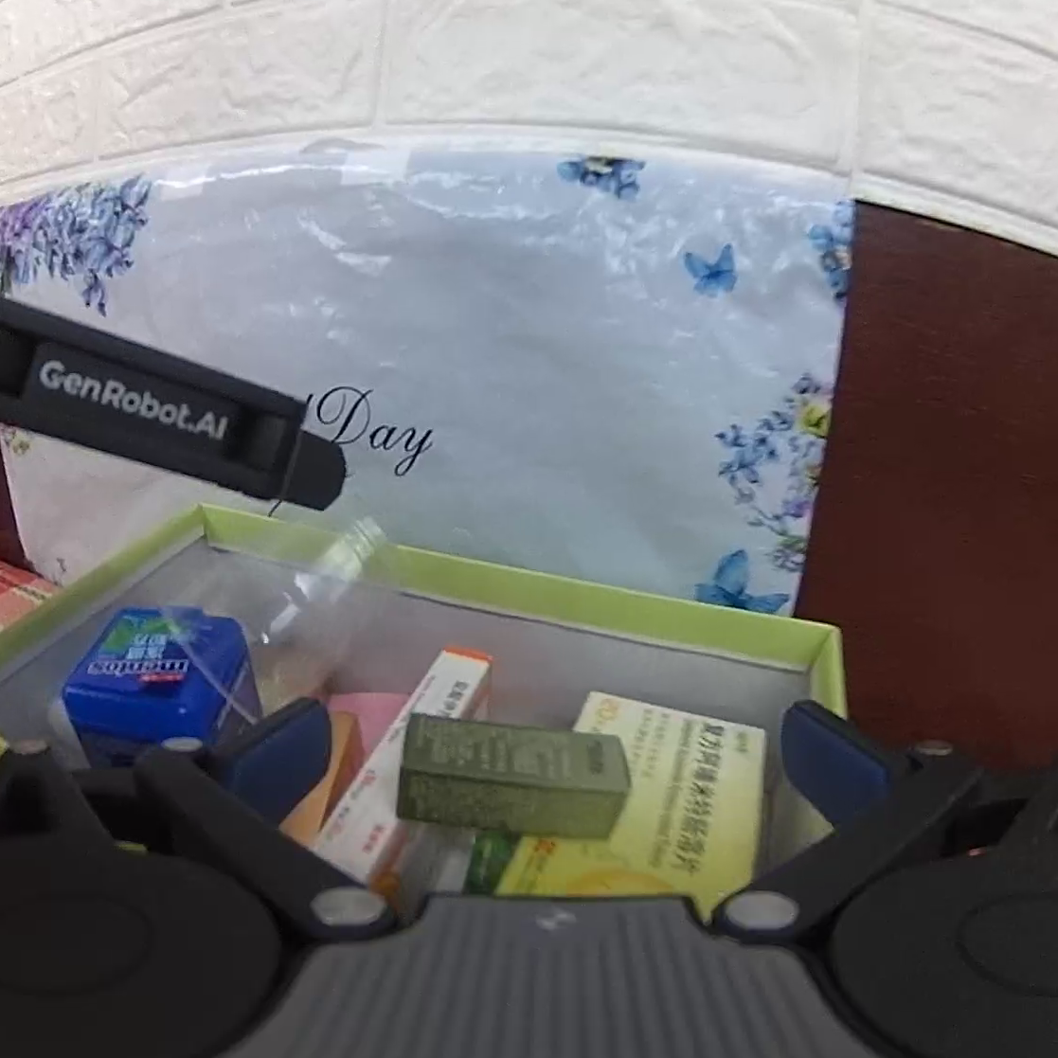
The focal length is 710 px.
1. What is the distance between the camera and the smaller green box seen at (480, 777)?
17 cm.
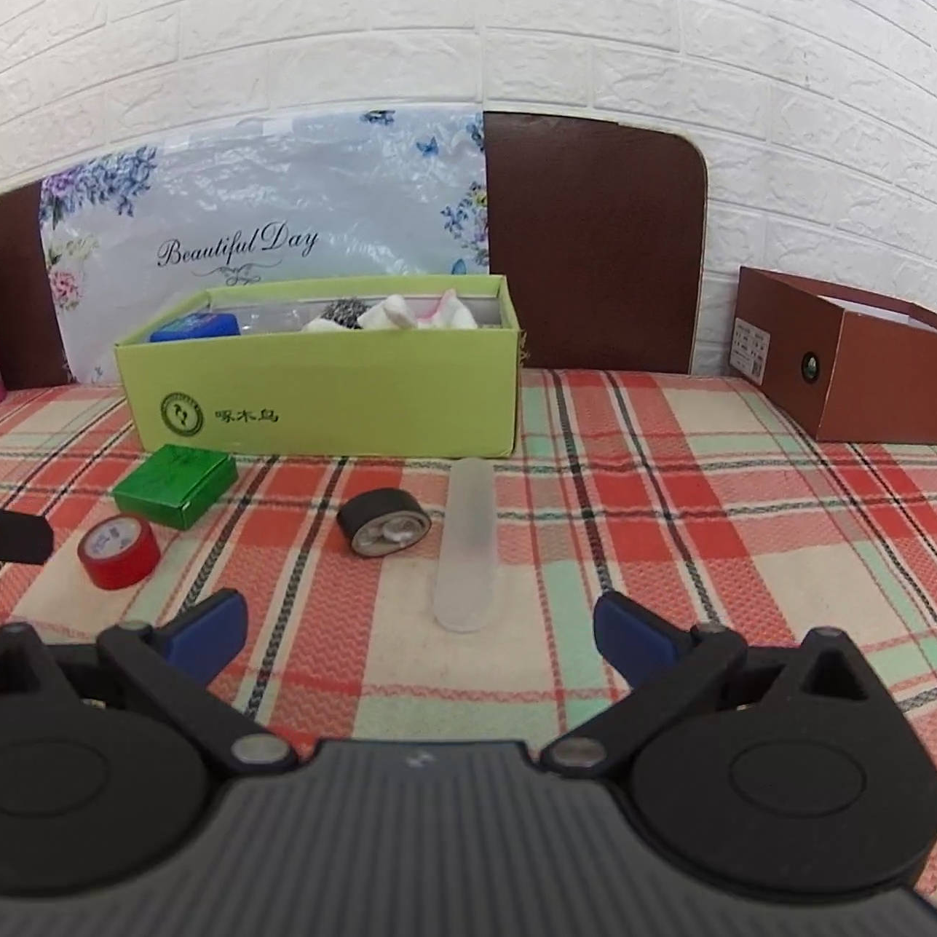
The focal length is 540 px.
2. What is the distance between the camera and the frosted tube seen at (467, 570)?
27 cm.
